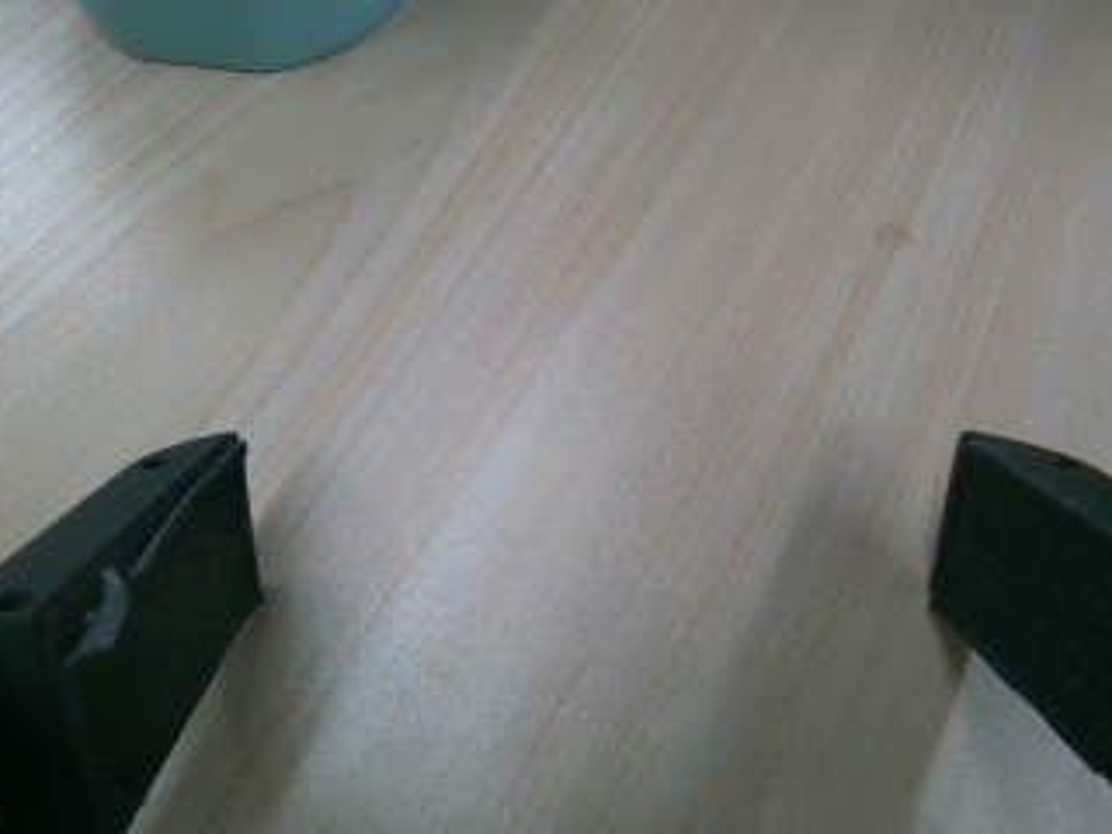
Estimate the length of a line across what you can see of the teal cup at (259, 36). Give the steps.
Actual size ≈ 4.9 cm
Edges: (105, 36), (363, 36)
Apparent size = 363 - 105 = 258 px
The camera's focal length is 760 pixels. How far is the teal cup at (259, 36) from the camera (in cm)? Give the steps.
Distance = focal length · actual size / apparent size = 760 · 4.9 / 258 = 14.4 cm
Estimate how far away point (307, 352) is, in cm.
11.7
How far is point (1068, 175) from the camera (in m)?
0.134
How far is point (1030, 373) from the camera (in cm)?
11.5
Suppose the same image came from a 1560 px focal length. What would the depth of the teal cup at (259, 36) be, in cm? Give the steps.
Distance = focal length · actual size / apparent size = 1560 · 4.9 / 258 = 29.6 cm
